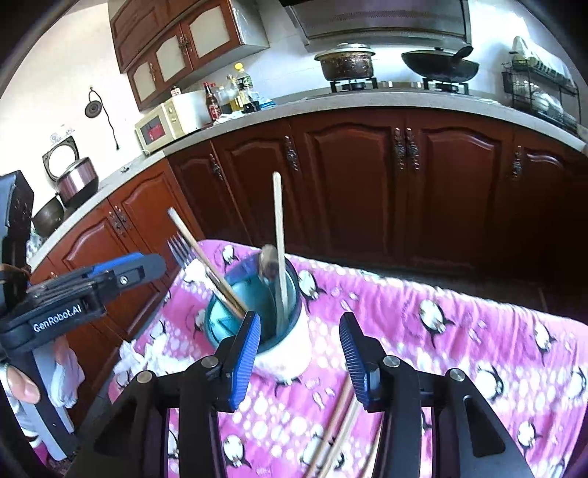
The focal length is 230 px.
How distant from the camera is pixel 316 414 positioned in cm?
23.8

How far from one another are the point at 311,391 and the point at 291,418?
0.05 meters

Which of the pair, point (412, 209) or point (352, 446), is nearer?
point (352, 446)

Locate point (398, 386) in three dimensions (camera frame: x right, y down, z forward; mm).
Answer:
(34, 42, 61)

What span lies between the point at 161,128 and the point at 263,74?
73.5cm

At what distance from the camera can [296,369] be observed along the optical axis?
272 millimetres

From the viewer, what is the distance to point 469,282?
83.2 cm

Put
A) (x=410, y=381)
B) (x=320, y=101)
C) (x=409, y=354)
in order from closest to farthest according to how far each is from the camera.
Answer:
(x=410, y=381) → (x=409, y=354) → (x=320, y=101)

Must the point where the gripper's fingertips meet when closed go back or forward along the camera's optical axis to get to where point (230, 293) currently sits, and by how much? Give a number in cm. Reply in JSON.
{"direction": "forward", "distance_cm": 14.8}

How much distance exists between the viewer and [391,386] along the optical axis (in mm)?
64

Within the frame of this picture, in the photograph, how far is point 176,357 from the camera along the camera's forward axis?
341 millimetres

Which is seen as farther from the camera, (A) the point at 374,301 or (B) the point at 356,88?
(B) the point at 356,88

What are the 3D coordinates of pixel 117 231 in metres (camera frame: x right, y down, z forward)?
(-0.893, -0.149, 0.863)

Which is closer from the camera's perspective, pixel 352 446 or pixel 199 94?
pixel 352 446

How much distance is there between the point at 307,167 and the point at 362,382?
0.85 meters

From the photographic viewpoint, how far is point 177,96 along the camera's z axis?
957mm

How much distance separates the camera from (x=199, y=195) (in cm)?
116.7

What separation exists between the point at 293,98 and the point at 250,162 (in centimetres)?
55.8

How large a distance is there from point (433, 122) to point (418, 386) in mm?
753

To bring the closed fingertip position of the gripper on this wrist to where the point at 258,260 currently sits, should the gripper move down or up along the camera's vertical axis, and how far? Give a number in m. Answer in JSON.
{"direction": "up", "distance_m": 0.037}

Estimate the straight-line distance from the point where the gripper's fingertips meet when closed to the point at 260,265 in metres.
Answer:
0.15

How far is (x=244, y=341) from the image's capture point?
89mm

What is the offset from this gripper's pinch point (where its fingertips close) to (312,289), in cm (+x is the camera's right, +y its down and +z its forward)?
(2.4, 0.6, 21.6)

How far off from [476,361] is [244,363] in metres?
0.30

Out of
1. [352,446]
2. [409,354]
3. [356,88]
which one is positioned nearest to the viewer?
[352,446]

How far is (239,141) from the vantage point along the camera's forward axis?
834mm

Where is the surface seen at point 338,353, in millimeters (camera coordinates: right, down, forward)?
(59, 129, 296)
